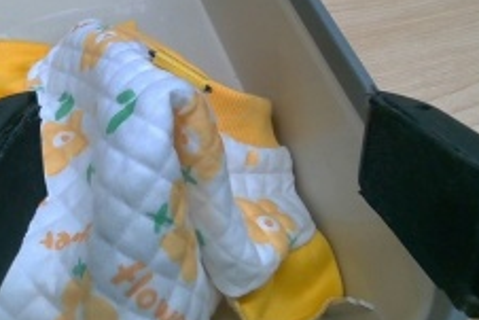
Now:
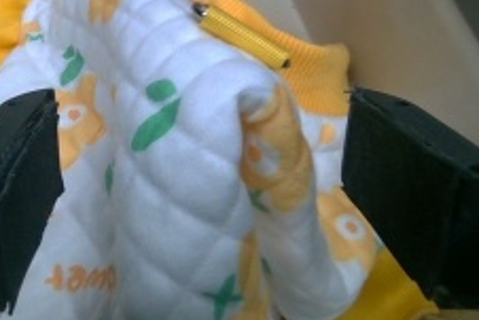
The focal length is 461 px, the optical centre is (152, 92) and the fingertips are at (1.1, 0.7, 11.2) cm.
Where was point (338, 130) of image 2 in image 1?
[261, 156]
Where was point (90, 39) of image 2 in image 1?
[79, 84]
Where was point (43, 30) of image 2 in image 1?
[43, 84]
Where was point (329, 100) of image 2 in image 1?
[255, 134]
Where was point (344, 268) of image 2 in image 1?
[259, 246]
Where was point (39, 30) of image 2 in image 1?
[40, 84]
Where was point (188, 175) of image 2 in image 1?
[140, 140]
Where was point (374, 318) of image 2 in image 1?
[296, 305]
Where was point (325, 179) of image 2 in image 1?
[252, 191]
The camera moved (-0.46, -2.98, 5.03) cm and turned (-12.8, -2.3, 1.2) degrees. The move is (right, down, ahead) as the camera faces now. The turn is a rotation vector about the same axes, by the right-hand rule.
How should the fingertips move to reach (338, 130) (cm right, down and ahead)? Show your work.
Same point in image 1: (261, 156)
Lens distortion: small
Without the rotation = (261, 156) rotated by (12.8, 2.3, -1.2) degrees = (280, 50)
Disparity in y = 50 - 130 = -80 px
Pixels from centre = 50 - 92 = -42 px
Depth = (focal length · move down - pixels from centre · move ahead) / disparity = (461 · (-2.98) - (-42) · 5.03) / (-80) = (-1373.78 - (-211.26)) / (-80) = -1162.52 / (-80) = 14.5 cm
Right of the camera = (x - centre x) · depth / focal length = (338 - 152) · 14.5 / 461 = 5.9 cm
Down from the camera = (y - centre y) · depth / focal length = (130 - 92) · 14.5 / 461 = 1.2 cm
Offset = (right, down, depth) - fingertips = (5.9, 1.2, 14.5) - (1.1, 0.7, 11.2) = (4.8, 0.5, 3.3) cm
Between the fingers? no
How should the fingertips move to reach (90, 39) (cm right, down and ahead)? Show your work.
Same point in image 1: (79, 84)
Lens distortion: small
Without the rotation = (79, 84) rotated by (12.8, 2.3, -1.2) degrees = (95, -19)
Disparity in y = -19 - 39 = -58 px
Pixels from centre = -19 - 92 = -111 px
Depth = (focal length · move down - pixels from centre · move ahead) / disparity = (461 · (-2.98) - (-111) · 5.03) / (-58) = (-1373.78 - (-558.33)) / (-58) = -815.45 / (-58) = 14.1 cm
Right of the camera = (x - centre x) · depth / focal length = (90 - 152) · 14.1 / 461 = -1.9 cm
Down from the camera = (y - centre y) · depth / focal length = (39 - 92) · 14.1 / 461 = -1.6 cm
Offset = (right, down, depth) - fingertips = (-1.9, -1.6, 14.1) - (1.1, 0.7, 11.2) = (-3.0, -2.3, 2.9) cm
Between the fingers? no
